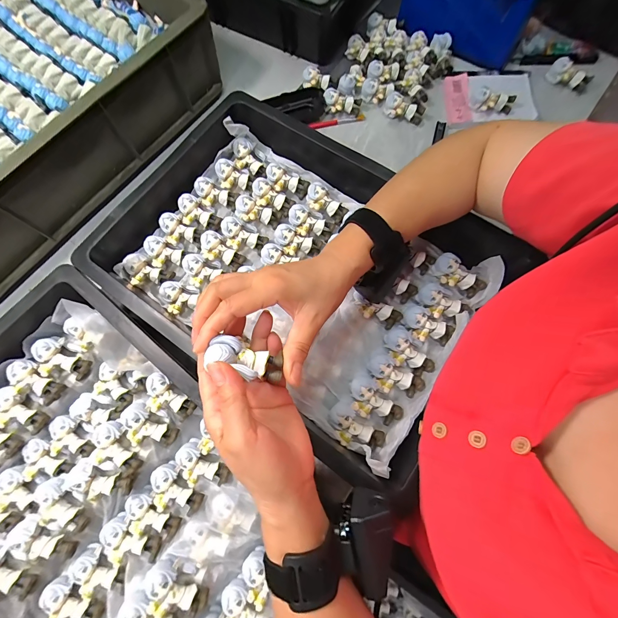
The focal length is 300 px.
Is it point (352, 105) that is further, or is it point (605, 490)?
point (352, 105)

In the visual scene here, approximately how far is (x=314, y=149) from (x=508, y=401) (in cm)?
35.6

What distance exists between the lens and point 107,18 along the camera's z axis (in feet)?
1.42

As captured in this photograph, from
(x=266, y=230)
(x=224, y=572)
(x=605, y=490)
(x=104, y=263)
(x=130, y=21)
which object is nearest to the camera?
(x=605, y=490)

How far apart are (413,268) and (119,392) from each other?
0.39 m

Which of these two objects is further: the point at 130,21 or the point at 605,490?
the point at 130,21

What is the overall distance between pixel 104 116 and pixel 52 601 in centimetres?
54.1

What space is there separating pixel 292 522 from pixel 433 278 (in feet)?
0.99

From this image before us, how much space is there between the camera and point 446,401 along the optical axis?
0.24m

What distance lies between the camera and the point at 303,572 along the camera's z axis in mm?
195

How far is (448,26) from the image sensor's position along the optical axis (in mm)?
399

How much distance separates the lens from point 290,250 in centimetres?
38.4

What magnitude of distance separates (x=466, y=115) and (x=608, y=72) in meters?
0.21

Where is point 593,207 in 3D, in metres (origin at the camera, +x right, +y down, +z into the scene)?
(0.185, -0.066, 0.196)

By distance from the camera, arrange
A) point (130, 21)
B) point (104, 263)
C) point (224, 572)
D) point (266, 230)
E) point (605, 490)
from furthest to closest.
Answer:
point (130, 21), point (266, 230), point (104, 263), point (224, 572), point (605, 490)

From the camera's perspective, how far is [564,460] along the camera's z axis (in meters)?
0.19

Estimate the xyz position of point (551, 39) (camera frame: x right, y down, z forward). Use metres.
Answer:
(0.318, -0.354, 0.396)

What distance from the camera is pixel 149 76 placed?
407 millimetres

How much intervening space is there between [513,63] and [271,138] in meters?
0.35

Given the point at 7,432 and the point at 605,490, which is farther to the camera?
the point at 7,432

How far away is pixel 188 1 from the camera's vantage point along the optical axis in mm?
403

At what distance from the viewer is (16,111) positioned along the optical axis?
403 millimetres

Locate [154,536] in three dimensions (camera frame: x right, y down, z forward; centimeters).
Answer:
(-16.3, 24.0, 31.7)
